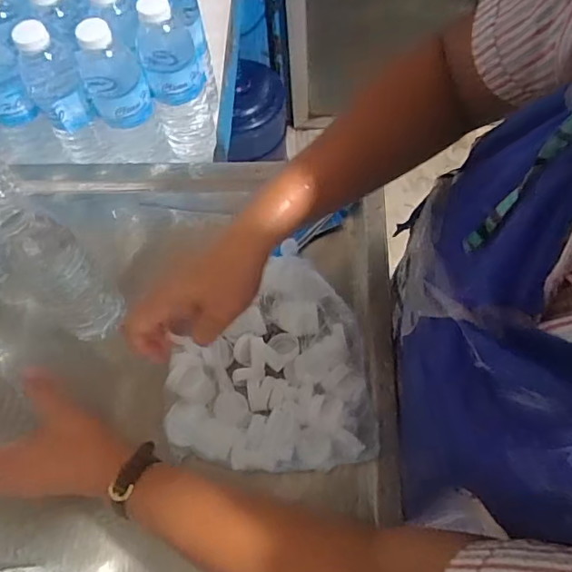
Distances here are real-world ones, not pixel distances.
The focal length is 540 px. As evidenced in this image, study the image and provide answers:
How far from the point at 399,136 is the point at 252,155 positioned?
3.265 ft

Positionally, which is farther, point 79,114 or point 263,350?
point 79,114

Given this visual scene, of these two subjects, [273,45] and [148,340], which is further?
[273,45]

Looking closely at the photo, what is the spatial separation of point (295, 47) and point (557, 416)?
1.463m

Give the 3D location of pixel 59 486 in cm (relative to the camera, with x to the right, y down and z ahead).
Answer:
(-17.8, 15.7, 42.3)

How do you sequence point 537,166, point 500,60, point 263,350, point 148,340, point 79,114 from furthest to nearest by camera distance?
point 79,114, point 263,350, point 148,340, point 500,60, point 537,166

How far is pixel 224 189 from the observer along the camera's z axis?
624 millimetres

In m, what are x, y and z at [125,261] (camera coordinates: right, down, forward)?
(-0.177, -0.028, 0.594)

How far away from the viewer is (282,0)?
1.353 meters

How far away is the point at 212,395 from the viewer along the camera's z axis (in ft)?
1.664

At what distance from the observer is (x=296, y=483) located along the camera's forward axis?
0.497 metres

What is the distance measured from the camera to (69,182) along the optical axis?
638mm

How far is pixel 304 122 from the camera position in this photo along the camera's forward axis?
1.689 metres

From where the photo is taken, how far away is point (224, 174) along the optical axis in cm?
62.8

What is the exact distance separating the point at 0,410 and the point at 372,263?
14.45 inches

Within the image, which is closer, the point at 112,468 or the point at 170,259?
the point at 112,468

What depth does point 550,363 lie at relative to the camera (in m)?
0.240

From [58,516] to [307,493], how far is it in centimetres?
22.4

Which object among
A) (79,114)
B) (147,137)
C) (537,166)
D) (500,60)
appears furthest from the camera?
(147,137)

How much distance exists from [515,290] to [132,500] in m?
0.300

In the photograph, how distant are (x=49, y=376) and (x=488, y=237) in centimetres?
36.4

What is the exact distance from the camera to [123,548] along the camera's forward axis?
47.2 cm

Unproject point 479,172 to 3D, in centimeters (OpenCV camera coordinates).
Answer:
(11.7, -6.8, 32.4)
